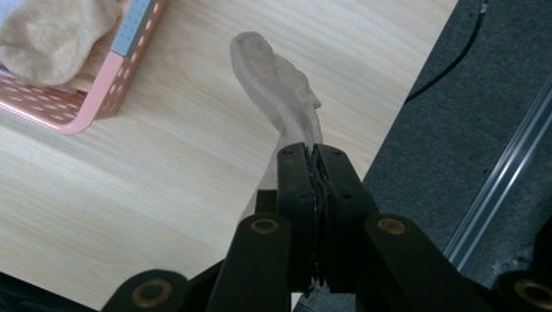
Which is nearer to us in this shot, the point at (456, 246) or the point at (7, 186)? Reply in plain English.
From the camera's viewpoint, the closer of the point at (456, 246) and the point at (7, 186) is the point at (7, 186).
Distance of the point at (33, 252) relative to the point at (420, 76)? Reply in plain English.
A straight line from the point at (420, 76) to the point at (33, 252) would be 978mm long.
What depth does the camera see the point at (266, 274) at? Reply in plain English.
From where the picture was taken, the point at (266, 274) is about 58mm away.
Hey, which is nearer the camera, the point at (227, 55) or the point at (420, 76)? Reply in plain English.
Out of the point at (227, 55) and the point at (420, 76), closest to the camera is the point at (227, 55).
What distance separates the point at (158, 46) from the camera? Reply in plain English.
The point at (158, 46) has a depth from the camera of 307mm.
What's the camera depth reading for the point at (33, 252)? Reply in plain English.
From where the picture was taken, the point at (33, 252) is about 325mm away.
Taking depth into account, what's the distance between the point at (456, 246) and the point at (158, 46)? Reply in plain English.
From the point at (456, 246) to the point at (158, 46) it is 1080mm.
